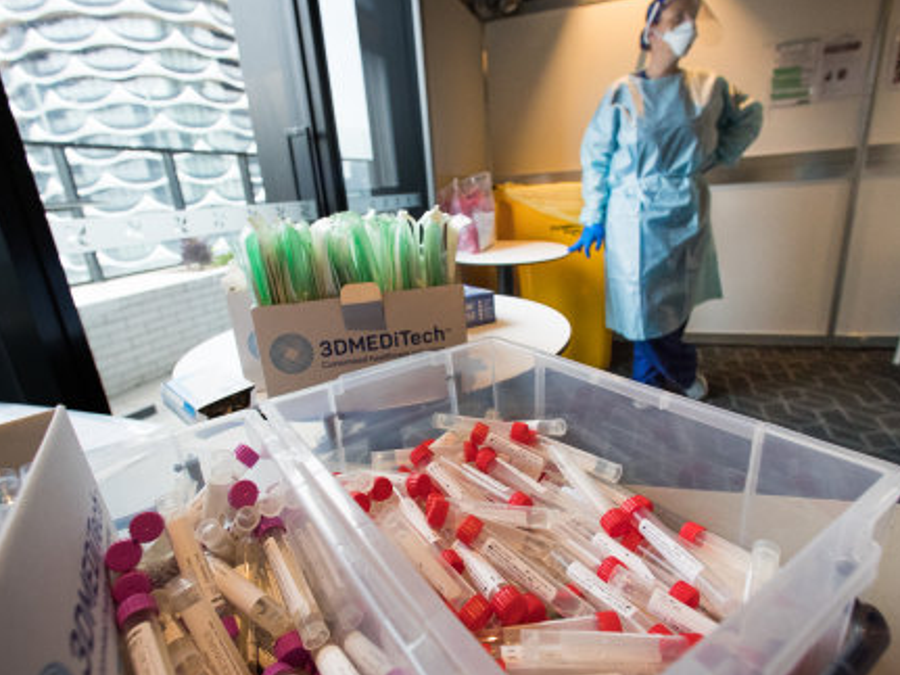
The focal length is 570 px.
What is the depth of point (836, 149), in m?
2.626
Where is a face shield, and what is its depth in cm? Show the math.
Pixel: (690, 1)
Edge pixels: (644, 24), (711, 11)
Size in pixels = sqrt((711 - 644)^2 + (24 - 11)^2) = 68 px
Physical size: about 23.0 cm
Distance = focal length * physical size / size in pixels = 570 * 23.0 / 68 = 192.8 cm
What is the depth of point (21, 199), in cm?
105.9
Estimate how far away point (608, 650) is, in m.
0.614
